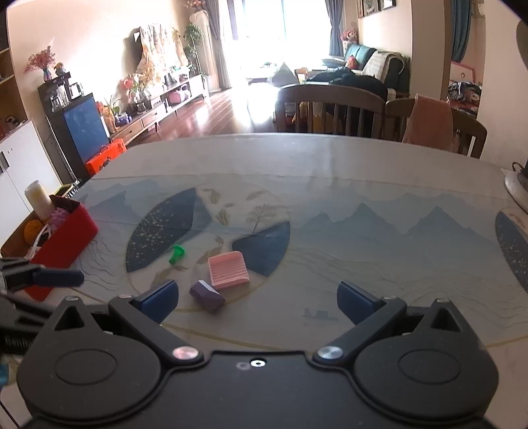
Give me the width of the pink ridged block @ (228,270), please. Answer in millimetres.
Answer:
42
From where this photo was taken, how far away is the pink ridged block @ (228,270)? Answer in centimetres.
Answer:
27.9
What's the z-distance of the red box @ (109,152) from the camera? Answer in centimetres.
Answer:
199.9
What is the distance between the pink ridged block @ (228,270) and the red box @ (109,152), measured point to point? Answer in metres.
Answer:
2.364
